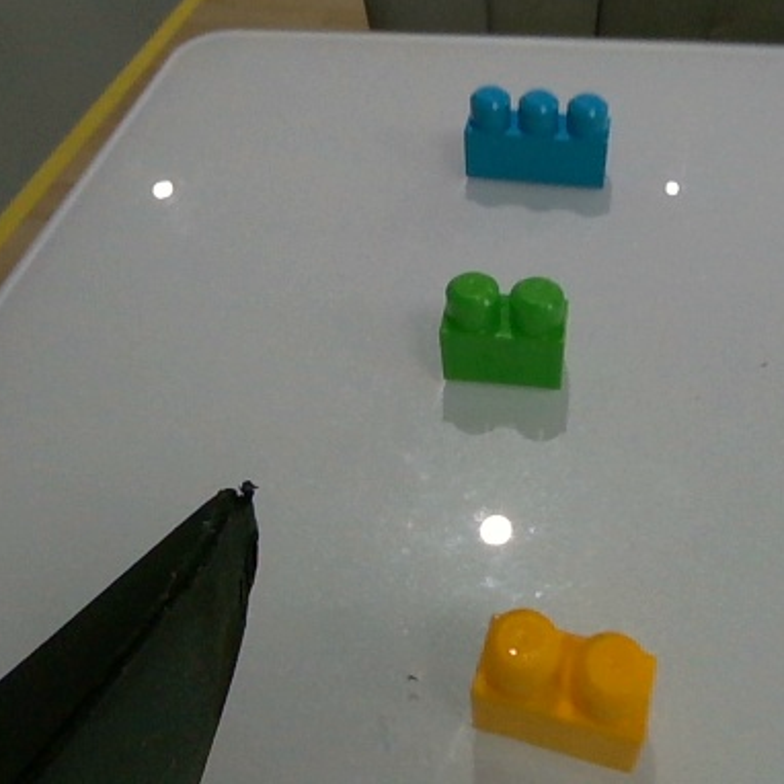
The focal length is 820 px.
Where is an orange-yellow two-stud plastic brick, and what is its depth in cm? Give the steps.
Location: (567, 692)
Endpoints: (481, 661), (646, 709)
Size in the image = √((646 - 481)² + (709 - 661)²) = 172 px
Actual size ≈ 6.0 cm
Distance from the camera = focal length · actual size / size in the image = 820 · 6.0 / 172 = 28.6 cm
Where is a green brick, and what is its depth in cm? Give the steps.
Location: (499, 337)
Endpoints: (442, 324), (565, 334)
Size in the image = √((565 - 442)² + (334 - 324)²) = 123 px
Actual size ≈ 6.4 cm
Distance from the camera = focal length · actual size / size in the image = 820 · 6.4 / 123 = 42.7 cm
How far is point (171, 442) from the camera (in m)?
0.43
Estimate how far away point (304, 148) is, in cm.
61.9
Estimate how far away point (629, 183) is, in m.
0.58
